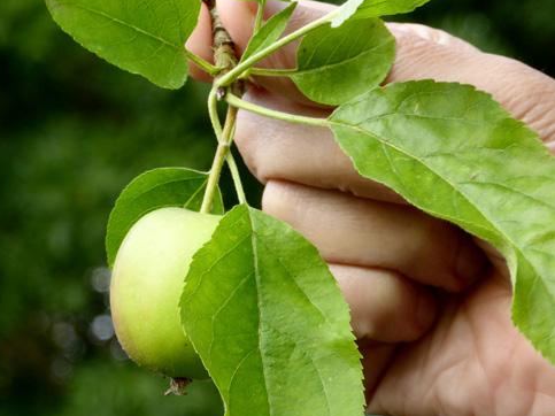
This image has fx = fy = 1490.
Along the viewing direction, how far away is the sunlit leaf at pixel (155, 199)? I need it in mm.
351mm.
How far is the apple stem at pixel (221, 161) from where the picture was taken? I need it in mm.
331mm.
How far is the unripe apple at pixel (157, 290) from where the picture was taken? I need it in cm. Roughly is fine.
31cm.
